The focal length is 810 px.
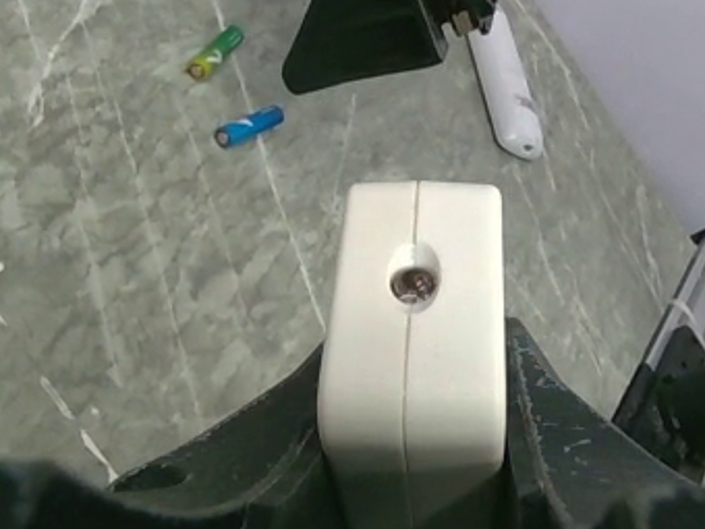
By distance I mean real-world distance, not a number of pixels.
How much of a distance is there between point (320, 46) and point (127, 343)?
146 millimetres

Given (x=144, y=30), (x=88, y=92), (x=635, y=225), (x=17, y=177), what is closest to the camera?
(x=17, y=177)

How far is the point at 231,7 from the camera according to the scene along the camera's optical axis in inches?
17.74

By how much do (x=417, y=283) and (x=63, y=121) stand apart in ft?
0.956

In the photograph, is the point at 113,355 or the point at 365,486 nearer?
the point at 365,486

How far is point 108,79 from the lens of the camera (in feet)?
1.230

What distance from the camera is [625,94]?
2.539 ft

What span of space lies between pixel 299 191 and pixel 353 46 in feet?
0.313

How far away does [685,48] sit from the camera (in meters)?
0.725

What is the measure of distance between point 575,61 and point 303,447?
0.766 m

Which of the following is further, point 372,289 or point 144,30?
point 144,30

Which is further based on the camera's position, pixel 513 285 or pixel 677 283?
pixel 677 283

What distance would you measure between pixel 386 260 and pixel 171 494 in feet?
0.112

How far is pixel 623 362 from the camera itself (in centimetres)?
56.3

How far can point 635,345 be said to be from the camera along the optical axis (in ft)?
1.921

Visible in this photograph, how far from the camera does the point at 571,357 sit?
52.3 cm

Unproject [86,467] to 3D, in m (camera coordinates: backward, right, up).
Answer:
(-0.295, -0.090, -0.069)

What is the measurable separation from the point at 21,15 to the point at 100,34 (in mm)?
34

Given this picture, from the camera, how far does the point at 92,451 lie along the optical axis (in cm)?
29.9

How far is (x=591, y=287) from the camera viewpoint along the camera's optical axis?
0.580m

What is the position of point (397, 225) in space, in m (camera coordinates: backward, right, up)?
(-0.097, 0.006, 0.005)

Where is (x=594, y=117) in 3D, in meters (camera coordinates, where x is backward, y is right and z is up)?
(-0.721, 0.222, 0.136)

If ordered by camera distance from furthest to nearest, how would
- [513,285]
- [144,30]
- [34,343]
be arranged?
[513,285]
[144,30]
[34,343]
